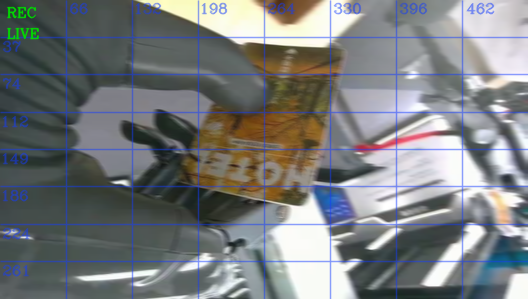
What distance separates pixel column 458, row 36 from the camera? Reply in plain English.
2.04 metres, roughly.
